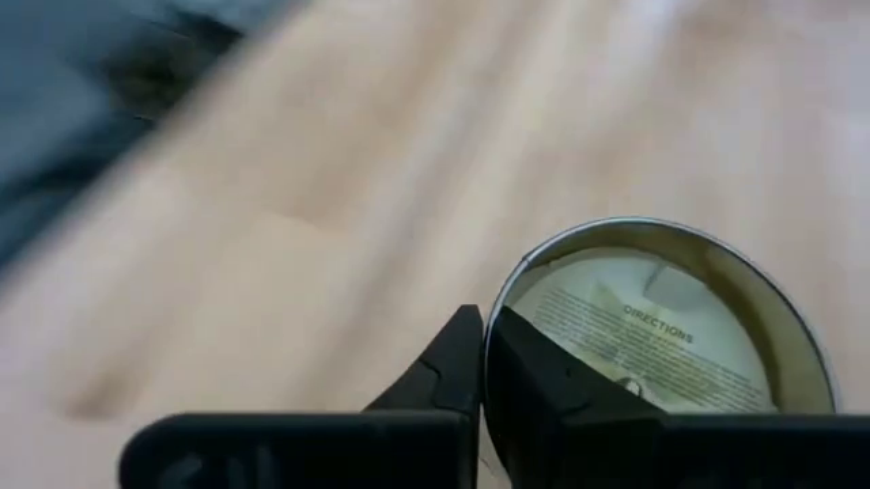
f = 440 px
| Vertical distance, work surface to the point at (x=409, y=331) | 0.0 cm |
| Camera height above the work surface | 22.1 cm |
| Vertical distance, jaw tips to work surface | 11.8 cm |
